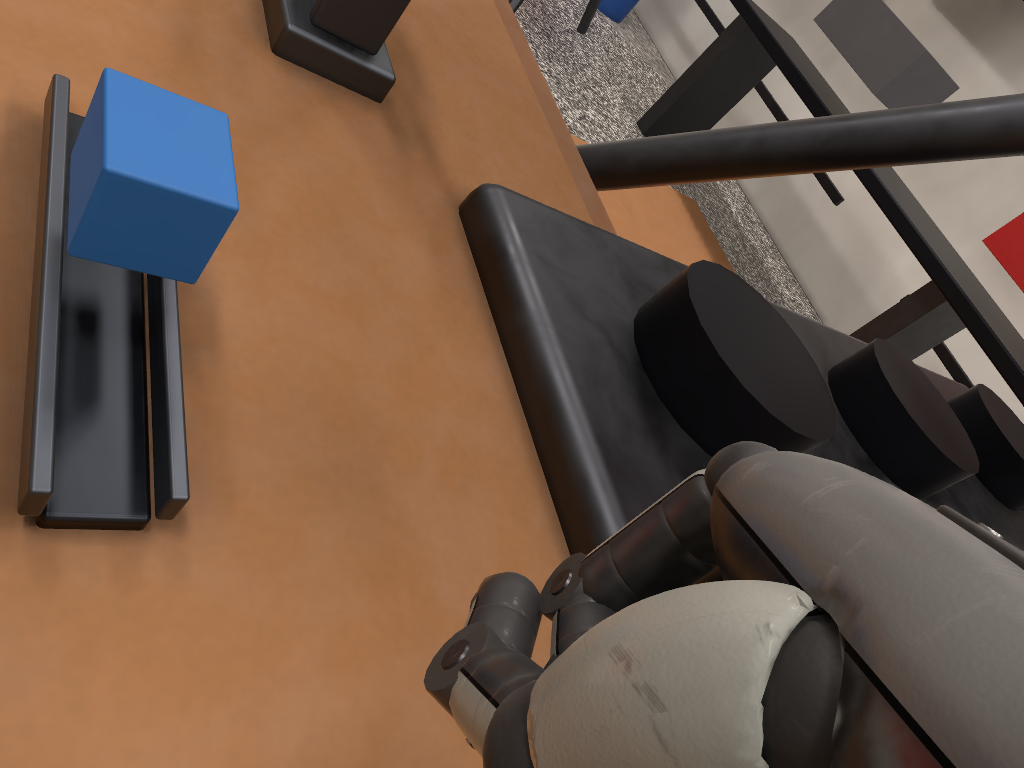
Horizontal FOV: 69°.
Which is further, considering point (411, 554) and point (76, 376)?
point (411, 554)

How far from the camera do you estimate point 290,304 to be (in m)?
0.436

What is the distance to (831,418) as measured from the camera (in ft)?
2.025

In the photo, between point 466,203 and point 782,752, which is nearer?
point 782,752

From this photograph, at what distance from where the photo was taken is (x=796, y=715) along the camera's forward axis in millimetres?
68

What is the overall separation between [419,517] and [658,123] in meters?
3.891

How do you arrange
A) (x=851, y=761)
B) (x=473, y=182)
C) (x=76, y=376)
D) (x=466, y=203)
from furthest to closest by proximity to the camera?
(x=473, y=182), (x=466, y=203), (x=76, y=376), (x=851, y=761)

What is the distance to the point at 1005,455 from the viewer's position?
1.006m

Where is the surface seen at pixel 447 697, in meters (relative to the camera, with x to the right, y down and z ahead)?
(-0.010, 0.049, 0.118)

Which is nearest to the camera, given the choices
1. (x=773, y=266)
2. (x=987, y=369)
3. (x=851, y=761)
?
(x=851, y=761)

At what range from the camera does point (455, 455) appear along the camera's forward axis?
45.3cm

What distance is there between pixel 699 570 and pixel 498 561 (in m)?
0.316

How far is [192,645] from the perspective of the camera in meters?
0.296

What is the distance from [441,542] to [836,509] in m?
0.339

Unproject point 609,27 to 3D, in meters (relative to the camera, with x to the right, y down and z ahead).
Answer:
(0.632, -2.311, 4.837)

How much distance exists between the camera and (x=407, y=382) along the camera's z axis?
46.2 cm

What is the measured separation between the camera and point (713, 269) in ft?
2.098

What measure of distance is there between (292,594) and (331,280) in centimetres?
21.0

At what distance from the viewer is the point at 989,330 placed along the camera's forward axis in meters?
2.506

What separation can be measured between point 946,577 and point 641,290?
2.023 feet

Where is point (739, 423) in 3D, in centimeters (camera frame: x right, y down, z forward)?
(16.9, 2.9, 55.4)

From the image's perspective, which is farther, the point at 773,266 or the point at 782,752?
the point at 773,266

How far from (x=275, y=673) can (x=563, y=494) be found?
0.220 meters
